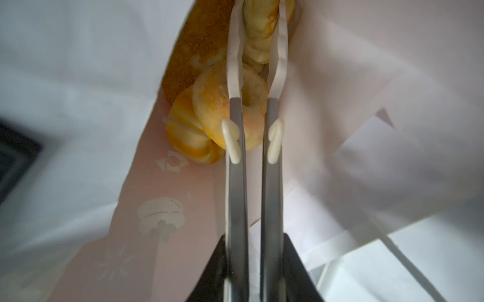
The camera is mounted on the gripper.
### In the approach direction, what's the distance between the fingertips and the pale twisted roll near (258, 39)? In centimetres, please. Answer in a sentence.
Measured along the approach axis, the fingertips are short of the pale twisted roll near (258, 39) by 8.8 cm.

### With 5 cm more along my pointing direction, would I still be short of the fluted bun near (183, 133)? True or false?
true

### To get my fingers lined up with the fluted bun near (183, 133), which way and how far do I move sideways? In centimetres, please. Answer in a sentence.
To be in line with the fluted bun near (183, 133), the fingertips should slide 7.5 cm left.

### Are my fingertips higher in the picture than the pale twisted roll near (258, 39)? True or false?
False.

